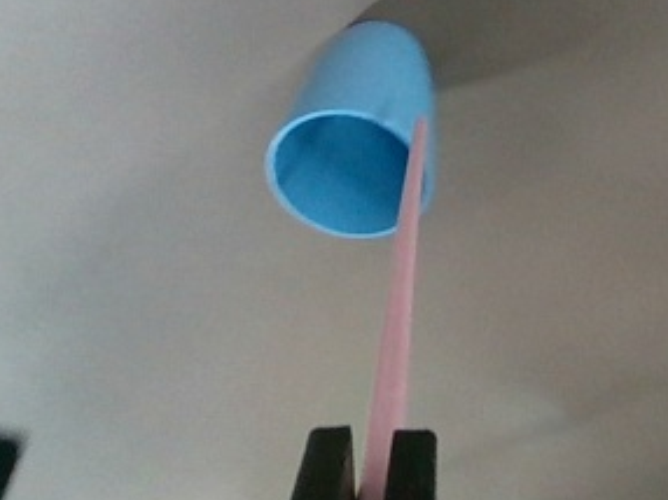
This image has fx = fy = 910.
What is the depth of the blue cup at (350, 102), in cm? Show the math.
Actual span ≈ 11.1 cm
Opposite edges: (350, 29), (350, 237)
Span in the image = 237 − 29 = 208 px
Distance = focal length × actual span / span in the image = 910 × 11.1 / 208 = 48.6 cm
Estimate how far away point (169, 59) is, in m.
0.524
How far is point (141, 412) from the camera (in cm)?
74.1
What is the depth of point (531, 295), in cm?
62.1
